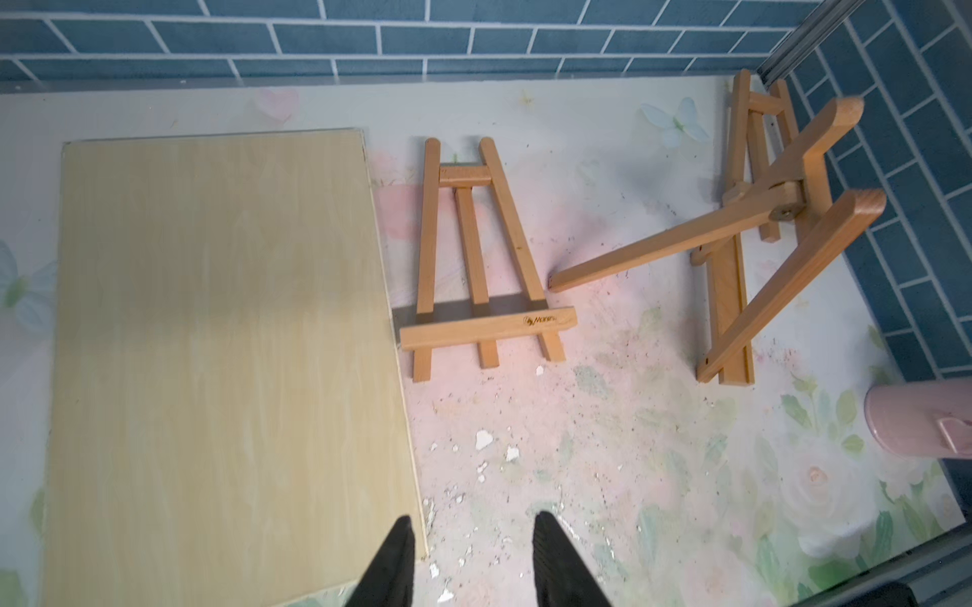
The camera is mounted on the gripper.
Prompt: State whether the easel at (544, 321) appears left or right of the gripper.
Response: Right.

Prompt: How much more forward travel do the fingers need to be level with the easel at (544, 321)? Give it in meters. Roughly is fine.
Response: 0.27 meters.

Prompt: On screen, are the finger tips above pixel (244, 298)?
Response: No.

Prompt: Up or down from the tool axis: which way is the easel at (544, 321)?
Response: Down.

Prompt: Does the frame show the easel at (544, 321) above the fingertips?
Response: Yes.

